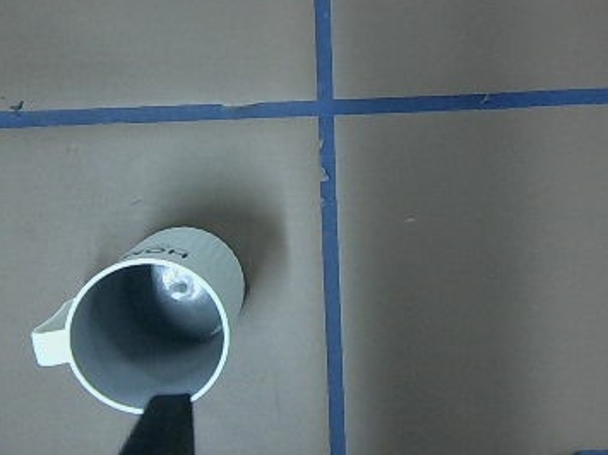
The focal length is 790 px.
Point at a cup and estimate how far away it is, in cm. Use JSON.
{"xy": [144, 332], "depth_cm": 49.4}
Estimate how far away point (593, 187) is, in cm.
50.7
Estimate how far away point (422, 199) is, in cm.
50.3
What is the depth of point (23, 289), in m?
0.497
